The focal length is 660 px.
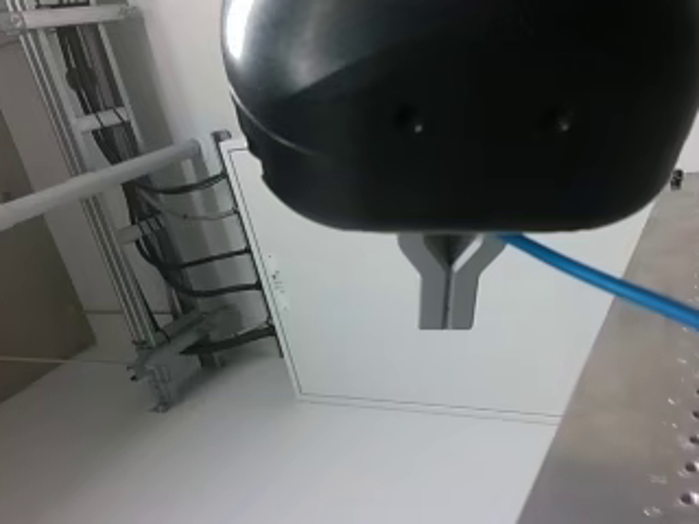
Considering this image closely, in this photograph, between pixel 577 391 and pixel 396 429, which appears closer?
pixel 577 391

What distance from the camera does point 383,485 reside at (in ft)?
4.475

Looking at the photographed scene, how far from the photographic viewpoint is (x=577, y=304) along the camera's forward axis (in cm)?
127.2

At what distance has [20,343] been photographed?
2303 mm

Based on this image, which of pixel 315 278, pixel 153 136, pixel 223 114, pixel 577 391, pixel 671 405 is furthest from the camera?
pixel 153 136

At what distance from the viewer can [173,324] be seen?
1.962 m

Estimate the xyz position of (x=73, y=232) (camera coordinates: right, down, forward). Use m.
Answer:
(-0.937, -0.099, 2.347)

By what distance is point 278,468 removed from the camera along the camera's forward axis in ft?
4.995

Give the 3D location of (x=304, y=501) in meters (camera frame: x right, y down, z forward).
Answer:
(-0.093, 0.501, 1.386)

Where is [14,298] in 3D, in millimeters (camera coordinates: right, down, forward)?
(-1107, 121, 2290)

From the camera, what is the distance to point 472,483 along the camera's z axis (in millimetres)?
1304

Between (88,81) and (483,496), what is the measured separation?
1402mm

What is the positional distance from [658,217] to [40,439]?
6.119ft

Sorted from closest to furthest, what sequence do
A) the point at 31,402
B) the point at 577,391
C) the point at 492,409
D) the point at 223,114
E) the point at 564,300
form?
1. the point at 577,391
2. the point at 564,300
3. the point at 492,409
4. the point at 223,114
5. the point at 31,402

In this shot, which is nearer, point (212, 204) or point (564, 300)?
point (564, 300)

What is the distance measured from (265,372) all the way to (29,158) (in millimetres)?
1085

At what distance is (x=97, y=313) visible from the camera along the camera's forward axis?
97.12 inches

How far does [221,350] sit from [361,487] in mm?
813

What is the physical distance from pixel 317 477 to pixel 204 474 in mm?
298

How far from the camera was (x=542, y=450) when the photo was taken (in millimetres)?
1348

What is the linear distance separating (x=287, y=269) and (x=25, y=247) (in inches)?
46.62

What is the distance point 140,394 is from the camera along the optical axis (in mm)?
2064

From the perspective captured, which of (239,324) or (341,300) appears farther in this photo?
(239,324)
